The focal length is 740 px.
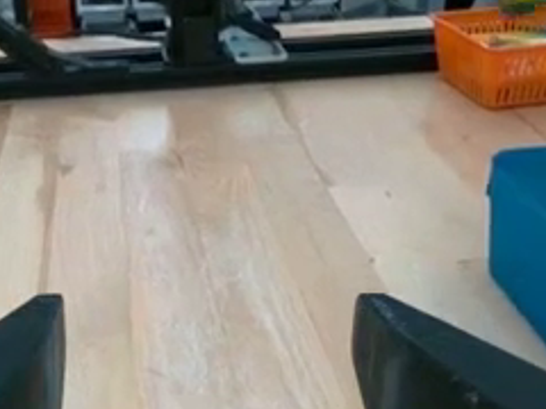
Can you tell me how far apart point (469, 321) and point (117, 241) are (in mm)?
204

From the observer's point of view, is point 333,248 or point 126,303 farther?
point 333,248

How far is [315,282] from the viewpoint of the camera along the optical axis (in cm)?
42.2

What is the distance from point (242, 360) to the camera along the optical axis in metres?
0.363

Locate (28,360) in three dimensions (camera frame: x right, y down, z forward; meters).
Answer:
(-0.027, 0.017, 0.078)

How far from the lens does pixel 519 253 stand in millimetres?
399

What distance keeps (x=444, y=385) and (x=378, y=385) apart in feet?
0.057

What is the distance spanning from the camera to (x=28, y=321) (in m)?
0.090

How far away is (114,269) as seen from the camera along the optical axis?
0.425 m

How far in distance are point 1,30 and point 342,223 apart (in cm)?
36.5

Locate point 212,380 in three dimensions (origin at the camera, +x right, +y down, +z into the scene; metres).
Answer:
(-0.029, 0.083, 0.349)

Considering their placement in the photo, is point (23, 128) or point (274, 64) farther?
point (274, 64)

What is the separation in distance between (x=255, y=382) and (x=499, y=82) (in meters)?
0.390

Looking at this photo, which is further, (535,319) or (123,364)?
(535,319)

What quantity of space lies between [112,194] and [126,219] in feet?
0.114

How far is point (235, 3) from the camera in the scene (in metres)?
0.705

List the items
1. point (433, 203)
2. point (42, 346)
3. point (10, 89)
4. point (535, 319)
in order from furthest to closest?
point (10, 89), point (433, 203), point (535, 319), point (42, 346)

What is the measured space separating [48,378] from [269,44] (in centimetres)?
65.3

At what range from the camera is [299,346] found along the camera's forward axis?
1.229 feet

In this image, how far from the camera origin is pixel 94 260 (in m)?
0.431

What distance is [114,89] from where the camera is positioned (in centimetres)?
66.5

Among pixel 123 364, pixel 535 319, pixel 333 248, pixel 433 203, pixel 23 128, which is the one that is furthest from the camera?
pixel 23 128

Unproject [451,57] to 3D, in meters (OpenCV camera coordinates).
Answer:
(0.153, -0.130, 0.689)
